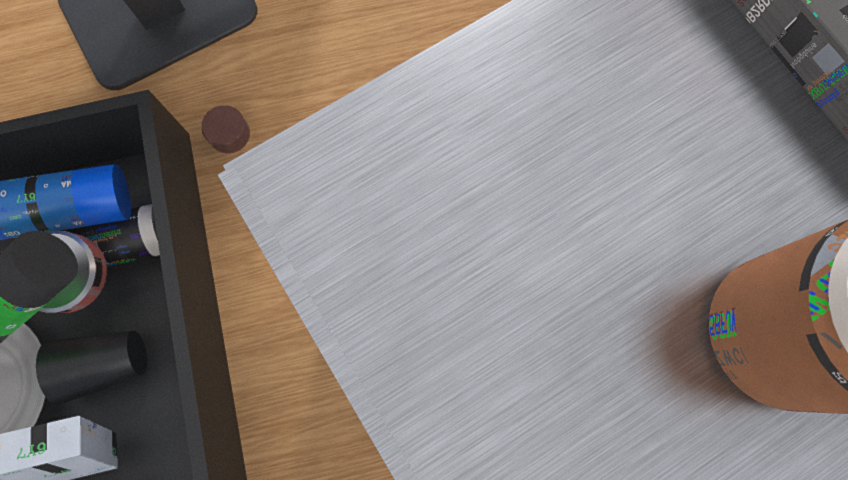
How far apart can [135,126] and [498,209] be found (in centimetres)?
52.7

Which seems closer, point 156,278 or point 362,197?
point 362,197

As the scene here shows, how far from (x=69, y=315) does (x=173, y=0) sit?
398 millimetres

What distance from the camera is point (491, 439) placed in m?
0.328

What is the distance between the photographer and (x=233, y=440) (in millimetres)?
691

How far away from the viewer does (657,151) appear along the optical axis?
1.189ft

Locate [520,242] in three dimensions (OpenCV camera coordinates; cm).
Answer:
(5.2, 0.1, 35.1)

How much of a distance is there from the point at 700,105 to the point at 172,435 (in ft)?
2.053

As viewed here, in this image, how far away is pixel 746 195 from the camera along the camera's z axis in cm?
35.6

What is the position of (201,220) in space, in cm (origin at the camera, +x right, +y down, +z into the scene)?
(-26.1, -2.3, 76.4)

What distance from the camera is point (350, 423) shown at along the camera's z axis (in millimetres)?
719

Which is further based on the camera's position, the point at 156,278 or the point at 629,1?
the point at 156,278

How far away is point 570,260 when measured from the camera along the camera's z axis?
1.144 ft

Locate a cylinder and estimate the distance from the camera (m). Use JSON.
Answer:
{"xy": [225, 129], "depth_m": 0.769}

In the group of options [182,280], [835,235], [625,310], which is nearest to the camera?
[835,235]

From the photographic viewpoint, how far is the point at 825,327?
24.1cm

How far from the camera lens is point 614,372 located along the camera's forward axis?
0.335 m

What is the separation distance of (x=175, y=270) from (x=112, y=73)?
32.5cm
